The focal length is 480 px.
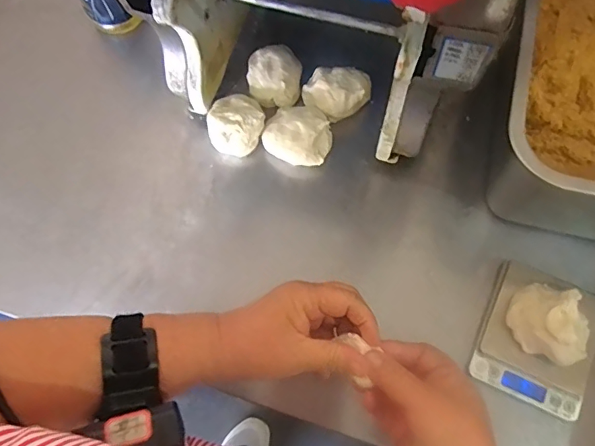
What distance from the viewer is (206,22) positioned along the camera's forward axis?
48.1 centimetres

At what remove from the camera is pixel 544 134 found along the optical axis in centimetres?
47.0

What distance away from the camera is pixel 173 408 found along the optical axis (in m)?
0.334

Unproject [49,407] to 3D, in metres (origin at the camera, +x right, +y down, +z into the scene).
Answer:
(-0.157, 0.117, 0.314)

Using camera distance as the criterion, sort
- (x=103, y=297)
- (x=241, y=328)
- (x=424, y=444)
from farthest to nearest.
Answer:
(x=103, y=297), (x=241, y=328), (x=424, y=444)

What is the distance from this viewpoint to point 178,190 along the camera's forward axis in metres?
0.549

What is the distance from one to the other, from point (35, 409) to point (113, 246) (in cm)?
23.8

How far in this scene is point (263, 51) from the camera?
561 mm

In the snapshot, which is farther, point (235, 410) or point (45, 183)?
point (235, 410)

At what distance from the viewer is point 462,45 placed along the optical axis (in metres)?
0.322

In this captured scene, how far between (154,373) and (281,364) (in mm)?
88

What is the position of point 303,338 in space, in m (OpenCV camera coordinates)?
(0.005, 0.083, 0.347)

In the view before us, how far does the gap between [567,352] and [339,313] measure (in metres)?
0.220

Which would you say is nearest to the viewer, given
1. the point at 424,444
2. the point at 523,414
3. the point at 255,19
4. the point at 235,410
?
the point at 424,444

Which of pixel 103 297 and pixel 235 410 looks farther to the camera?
pixel 235 410

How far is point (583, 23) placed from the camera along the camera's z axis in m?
0.468

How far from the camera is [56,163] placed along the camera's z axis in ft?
1.894

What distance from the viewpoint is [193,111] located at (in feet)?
1.833

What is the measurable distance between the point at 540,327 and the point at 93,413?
1.203ft

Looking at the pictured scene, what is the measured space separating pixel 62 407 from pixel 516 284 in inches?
15.97

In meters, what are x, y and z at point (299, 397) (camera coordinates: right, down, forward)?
(0.002, 0.172, 0.479)

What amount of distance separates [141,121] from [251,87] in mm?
145

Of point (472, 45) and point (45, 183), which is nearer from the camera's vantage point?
point (472, 45)
